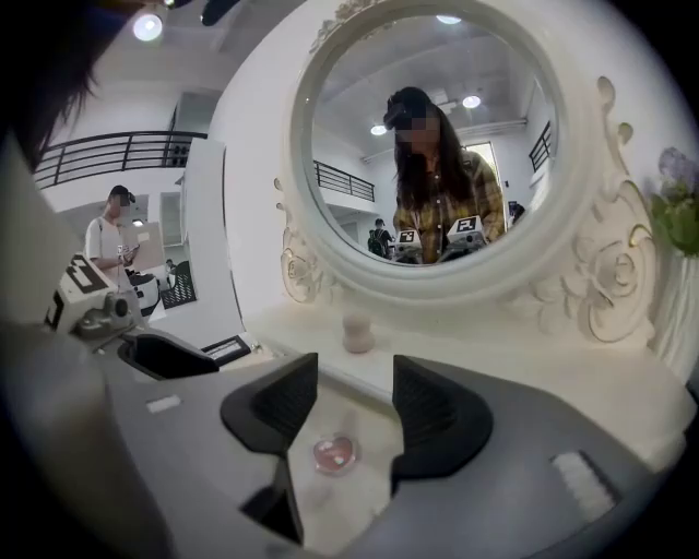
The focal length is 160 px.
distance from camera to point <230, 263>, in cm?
about 97.6 centimetres

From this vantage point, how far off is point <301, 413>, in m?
about 0.069 metres

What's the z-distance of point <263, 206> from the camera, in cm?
about 43.2 centimetres

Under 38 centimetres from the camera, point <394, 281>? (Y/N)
Y

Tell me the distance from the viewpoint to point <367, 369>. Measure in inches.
about 6.6 inches

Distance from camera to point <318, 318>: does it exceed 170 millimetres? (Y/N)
Y

